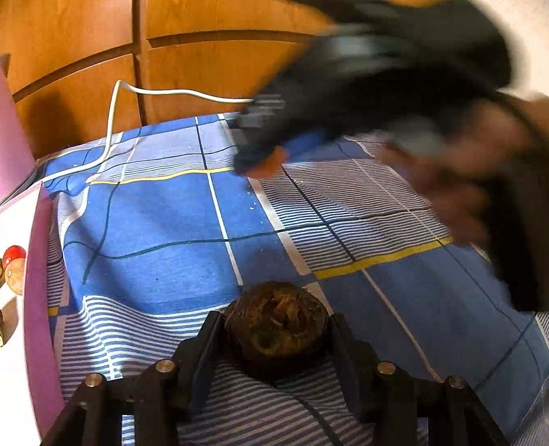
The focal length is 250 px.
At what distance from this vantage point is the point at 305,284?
0.14 metres

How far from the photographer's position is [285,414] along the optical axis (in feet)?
0.24

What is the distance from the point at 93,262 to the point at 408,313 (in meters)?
0.19

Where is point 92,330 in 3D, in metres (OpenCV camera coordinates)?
(-0.097, 0.053, 0.098)

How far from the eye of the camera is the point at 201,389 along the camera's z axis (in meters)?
0.07

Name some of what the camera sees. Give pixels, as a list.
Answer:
- orange [273, 162]
- red fruit [14, 252]

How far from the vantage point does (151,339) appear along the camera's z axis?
0.10m

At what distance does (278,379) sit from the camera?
9.3 cm

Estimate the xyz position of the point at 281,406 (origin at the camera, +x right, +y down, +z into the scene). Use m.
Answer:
(0.003, 0.069, 0.077)

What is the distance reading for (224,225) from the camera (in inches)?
7.12

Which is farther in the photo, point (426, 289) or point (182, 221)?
point (182, 221)

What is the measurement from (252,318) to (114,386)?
2.42 inches

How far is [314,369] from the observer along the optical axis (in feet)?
0.33

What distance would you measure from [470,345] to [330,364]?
93 millimetres

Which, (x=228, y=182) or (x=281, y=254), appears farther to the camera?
(x=228, y=182)

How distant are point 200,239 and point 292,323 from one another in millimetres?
96

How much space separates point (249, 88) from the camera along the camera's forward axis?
41.9 cm

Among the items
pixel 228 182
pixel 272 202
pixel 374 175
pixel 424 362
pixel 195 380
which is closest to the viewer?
pixel 195 380
